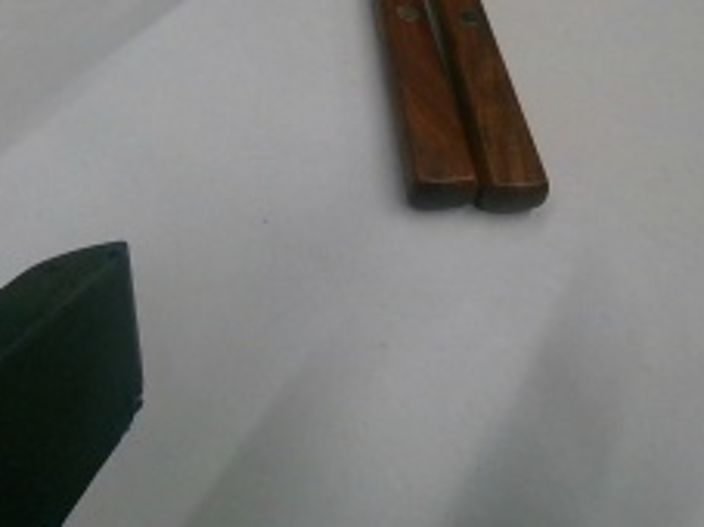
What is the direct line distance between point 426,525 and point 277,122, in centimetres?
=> 10.1 cm.
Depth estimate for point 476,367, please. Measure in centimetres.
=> 13.9 cm.
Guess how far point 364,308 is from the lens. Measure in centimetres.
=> 14.5 cm.
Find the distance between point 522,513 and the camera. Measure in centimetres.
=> 12.5 cm.
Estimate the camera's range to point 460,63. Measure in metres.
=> 0.173 m.
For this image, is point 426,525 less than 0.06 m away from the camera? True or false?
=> False.
